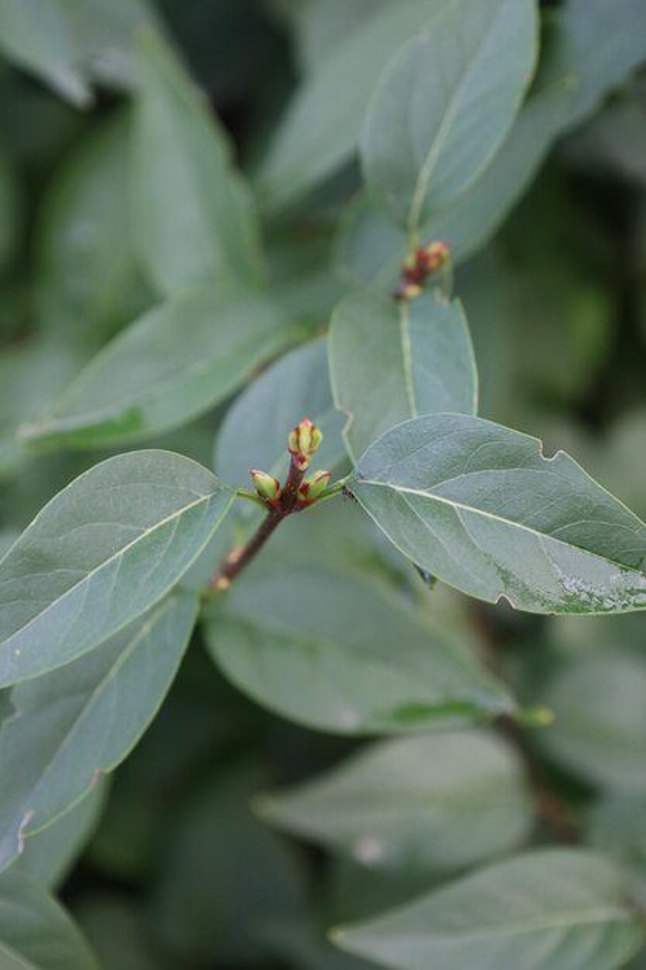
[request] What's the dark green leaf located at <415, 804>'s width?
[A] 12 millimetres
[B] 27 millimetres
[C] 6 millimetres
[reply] [B] 27 millimetres
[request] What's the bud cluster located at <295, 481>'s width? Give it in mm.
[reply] 14 millimetres
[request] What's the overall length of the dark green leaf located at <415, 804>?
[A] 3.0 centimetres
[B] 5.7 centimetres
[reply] [B] 5.7 centimetres
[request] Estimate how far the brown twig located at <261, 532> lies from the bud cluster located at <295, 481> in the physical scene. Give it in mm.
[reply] 16 millimetres
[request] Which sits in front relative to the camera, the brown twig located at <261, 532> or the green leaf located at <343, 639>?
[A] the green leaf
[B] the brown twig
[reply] [B] the brown twig
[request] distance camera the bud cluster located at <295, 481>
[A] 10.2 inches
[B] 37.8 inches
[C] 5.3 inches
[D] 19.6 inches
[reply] [A] 10.2 inches
